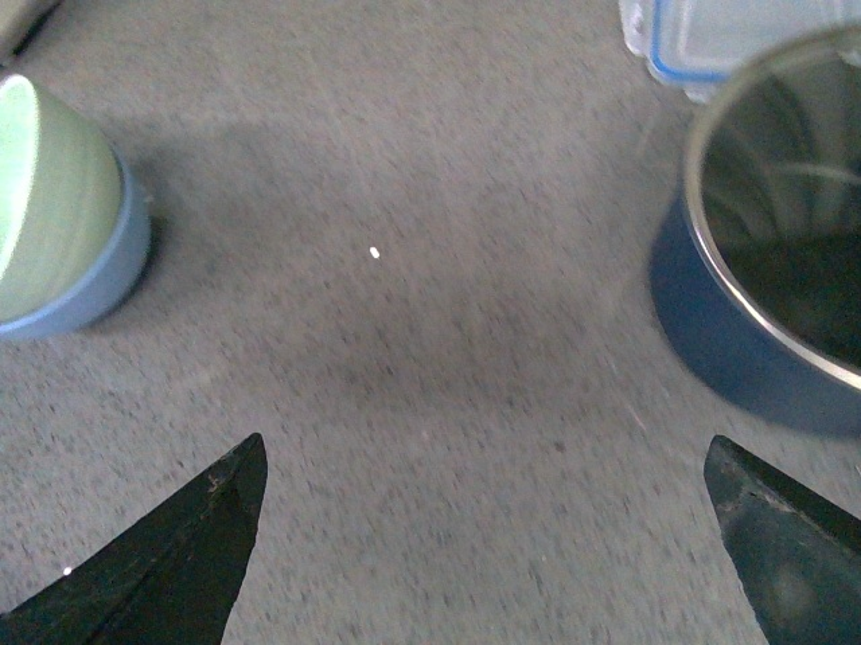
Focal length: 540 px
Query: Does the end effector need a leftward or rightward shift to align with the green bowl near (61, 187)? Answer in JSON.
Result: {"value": "left"}
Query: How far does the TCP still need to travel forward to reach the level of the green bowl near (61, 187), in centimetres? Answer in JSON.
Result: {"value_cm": 18.4}
